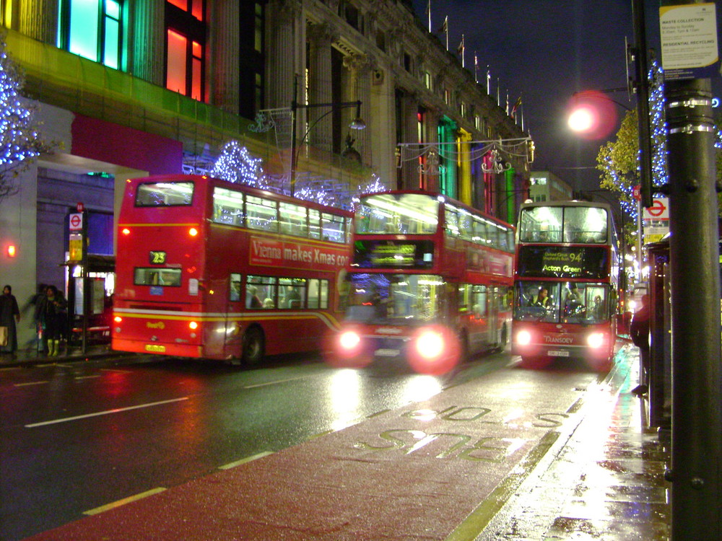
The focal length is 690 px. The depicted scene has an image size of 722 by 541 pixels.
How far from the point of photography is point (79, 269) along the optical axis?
2305cm

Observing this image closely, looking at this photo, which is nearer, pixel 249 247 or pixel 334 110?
pixel 249 247

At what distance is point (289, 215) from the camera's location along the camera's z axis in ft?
62.1

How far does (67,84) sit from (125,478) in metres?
17.7

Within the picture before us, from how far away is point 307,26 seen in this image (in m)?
39.6

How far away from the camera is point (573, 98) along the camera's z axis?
16.7m

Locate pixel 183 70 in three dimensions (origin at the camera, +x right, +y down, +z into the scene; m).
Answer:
(-7.74, -8.71, 30.00)

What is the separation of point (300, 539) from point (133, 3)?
2590 cm

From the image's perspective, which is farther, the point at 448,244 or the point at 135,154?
the point at 135,154

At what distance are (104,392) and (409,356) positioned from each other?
762cm

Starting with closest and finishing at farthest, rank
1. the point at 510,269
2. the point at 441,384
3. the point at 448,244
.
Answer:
the point at 441,384 → the point at 448,244 → the point at 510,269

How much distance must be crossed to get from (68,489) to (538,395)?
9.01 meters

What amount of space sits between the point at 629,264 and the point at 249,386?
68.5m

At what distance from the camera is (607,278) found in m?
17.5

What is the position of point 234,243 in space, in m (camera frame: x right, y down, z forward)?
(-3.05, -0.65, 16.59)

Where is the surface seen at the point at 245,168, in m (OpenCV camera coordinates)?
(-4.66, -4.13, 27.92)

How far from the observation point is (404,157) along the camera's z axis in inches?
1997

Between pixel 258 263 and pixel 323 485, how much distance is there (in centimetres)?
1132

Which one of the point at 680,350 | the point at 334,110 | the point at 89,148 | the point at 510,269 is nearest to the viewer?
the point at 680,350

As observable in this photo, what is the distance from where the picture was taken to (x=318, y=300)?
20562 mm

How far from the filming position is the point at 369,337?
57.5 feet

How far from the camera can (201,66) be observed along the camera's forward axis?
31.1 metres

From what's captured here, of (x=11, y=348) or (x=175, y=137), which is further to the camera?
(x=175, y=137)
